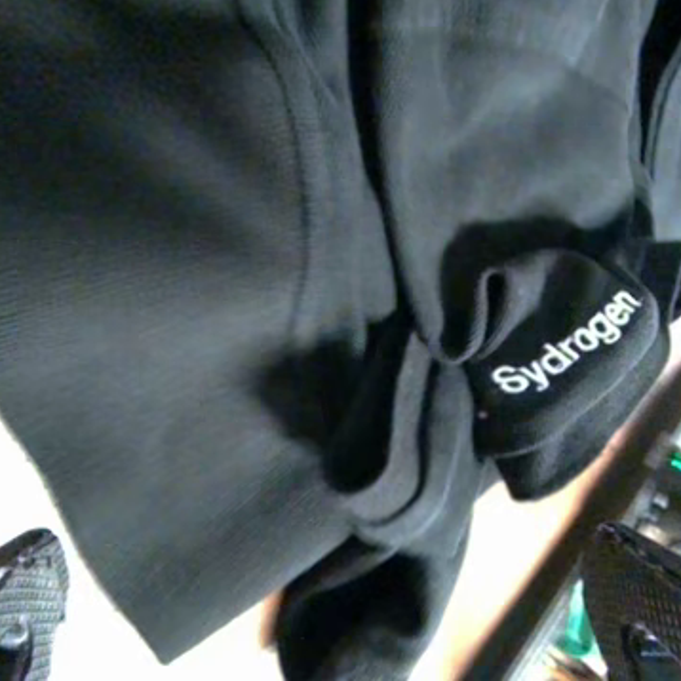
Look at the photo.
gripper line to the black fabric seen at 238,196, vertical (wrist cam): Up by 1.8 in.
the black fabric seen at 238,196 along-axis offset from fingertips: 1.9 in.
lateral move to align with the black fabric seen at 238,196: Left by 0.6 in.
